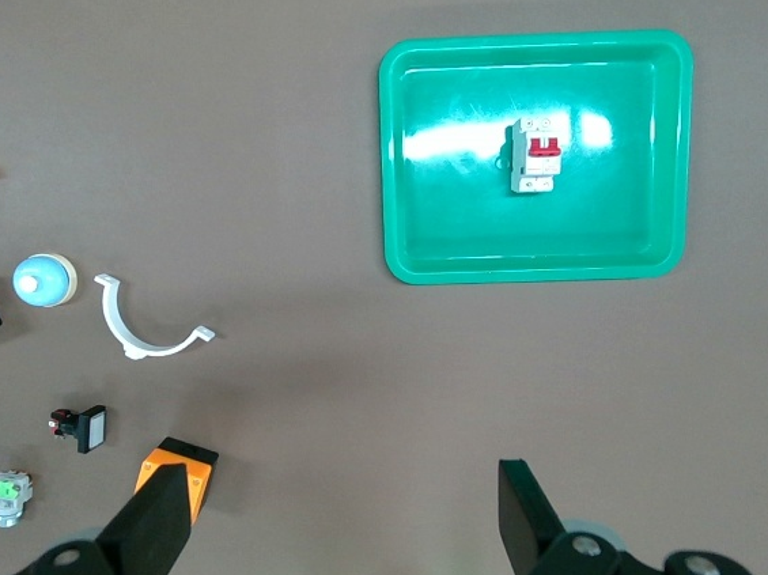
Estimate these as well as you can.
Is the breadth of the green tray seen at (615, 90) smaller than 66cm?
Yes

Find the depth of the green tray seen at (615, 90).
0.584m

